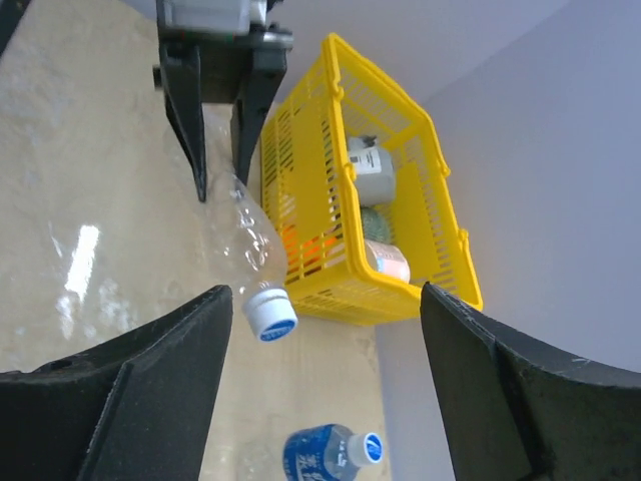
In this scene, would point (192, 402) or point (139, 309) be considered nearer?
point (192, 402)

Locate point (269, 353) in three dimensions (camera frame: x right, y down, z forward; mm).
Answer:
(-92, 167, 616)

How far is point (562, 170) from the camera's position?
65.9 cm

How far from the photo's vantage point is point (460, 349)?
0.099 m

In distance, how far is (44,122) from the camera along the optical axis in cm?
50.4

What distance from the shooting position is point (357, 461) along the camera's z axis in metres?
0.400

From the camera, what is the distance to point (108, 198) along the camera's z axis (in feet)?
1.729

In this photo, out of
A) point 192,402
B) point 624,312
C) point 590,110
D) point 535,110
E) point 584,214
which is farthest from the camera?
point 535,110

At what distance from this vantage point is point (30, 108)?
49.8 centimetres

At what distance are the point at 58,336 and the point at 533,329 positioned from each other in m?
0.647

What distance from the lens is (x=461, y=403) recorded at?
99 millimetres

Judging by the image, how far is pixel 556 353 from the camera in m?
0.084

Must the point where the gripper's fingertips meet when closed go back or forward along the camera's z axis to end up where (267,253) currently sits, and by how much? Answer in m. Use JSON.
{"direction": "forward", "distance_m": 0.144}

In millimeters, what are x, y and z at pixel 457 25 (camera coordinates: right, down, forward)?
(257, -441, 779)

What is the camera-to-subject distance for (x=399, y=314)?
684 mm

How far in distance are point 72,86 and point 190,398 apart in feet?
2.014

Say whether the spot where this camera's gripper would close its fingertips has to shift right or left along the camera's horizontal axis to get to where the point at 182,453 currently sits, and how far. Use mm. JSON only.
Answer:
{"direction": "left", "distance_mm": 35}

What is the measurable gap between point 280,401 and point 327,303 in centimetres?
16.4

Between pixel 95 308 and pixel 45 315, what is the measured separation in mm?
51

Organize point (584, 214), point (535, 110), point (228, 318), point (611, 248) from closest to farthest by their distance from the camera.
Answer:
point (228, 318)
point (611, 248)
point (584, 214)
point (535, 110)

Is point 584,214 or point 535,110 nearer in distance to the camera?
point 584,214

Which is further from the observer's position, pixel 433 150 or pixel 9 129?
pixel 433 150

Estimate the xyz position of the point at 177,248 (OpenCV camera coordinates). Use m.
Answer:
(-0.219, 0.002, 0.572)

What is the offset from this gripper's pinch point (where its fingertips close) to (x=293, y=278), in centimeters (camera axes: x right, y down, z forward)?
(-4.9, 2.8, 43.0)

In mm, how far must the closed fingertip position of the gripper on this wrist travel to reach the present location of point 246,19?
172

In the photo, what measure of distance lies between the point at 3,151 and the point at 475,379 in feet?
1.880

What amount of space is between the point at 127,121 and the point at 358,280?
424 millimetres
